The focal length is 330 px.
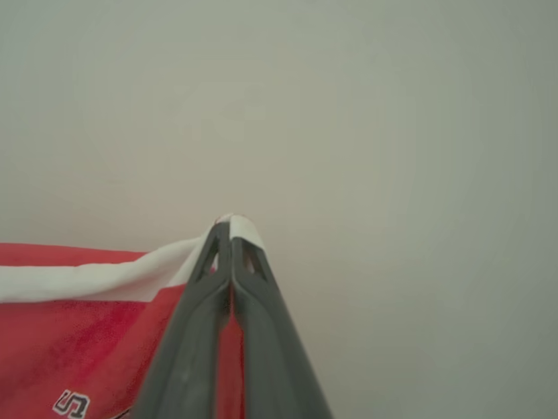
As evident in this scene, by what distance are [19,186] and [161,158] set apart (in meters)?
0.145

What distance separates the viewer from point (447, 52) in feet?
0.644

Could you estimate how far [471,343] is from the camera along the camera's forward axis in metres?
0.241

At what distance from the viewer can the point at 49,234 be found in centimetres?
27.4

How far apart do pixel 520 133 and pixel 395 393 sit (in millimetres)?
204

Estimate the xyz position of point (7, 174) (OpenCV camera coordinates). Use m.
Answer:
(-0.239, -0.032, 0.264)

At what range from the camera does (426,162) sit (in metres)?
0.214

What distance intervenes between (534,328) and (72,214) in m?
0.360

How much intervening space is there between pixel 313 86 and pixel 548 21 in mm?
127

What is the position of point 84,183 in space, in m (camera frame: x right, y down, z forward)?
(-0.160, -0.022, 0.255)

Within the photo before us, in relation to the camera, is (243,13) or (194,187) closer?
(243,13)

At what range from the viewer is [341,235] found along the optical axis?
0.234m

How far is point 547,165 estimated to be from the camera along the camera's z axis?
0.204 meters

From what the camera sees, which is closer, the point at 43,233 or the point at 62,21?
the point at 62,21

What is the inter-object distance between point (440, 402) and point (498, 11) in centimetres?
26.6

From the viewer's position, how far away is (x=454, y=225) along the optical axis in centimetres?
22.2

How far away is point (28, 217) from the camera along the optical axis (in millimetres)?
273

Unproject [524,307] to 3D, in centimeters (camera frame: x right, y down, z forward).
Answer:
(16.3, 6.6, 22.9)

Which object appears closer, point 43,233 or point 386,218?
point 386,218

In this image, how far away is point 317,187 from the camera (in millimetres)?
228

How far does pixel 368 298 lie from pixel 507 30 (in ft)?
0.592
